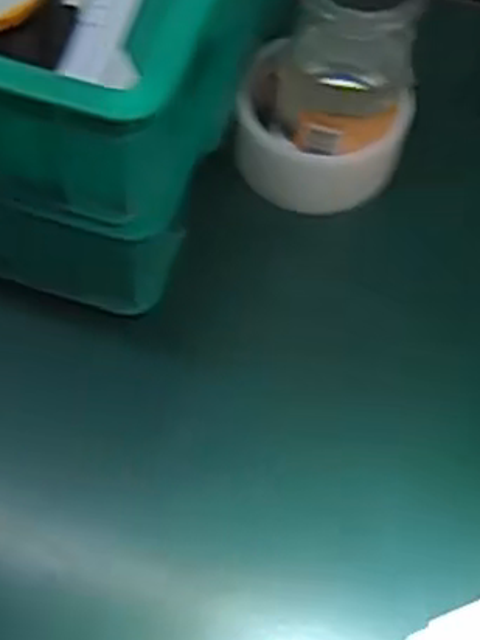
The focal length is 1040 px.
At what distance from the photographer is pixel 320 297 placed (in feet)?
1.967

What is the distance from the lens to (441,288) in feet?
1.978

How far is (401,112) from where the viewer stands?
512mm

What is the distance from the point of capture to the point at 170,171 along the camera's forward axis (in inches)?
17.50

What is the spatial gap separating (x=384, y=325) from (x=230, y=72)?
18.6 cm

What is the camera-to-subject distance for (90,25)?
1.559 feet

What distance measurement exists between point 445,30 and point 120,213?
0.250m

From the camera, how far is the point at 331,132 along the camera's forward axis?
0.507 m

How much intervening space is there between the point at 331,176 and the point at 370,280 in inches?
3.92

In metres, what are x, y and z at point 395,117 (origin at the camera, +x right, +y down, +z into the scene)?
(0.074, -0.098, 0.511)

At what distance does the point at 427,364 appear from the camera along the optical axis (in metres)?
0.602

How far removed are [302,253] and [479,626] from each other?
31.9 centimetres

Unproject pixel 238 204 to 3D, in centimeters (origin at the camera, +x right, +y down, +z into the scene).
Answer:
(-0.1, -6.5, 58.6)

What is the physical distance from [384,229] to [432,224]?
27 millimetres

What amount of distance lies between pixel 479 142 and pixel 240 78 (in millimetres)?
160

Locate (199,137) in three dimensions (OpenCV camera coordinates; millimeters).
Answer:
(-19, -83, 469)

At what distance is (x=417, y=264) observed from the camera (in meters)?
0.604

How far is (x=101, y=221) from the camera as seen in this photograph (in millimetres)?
428
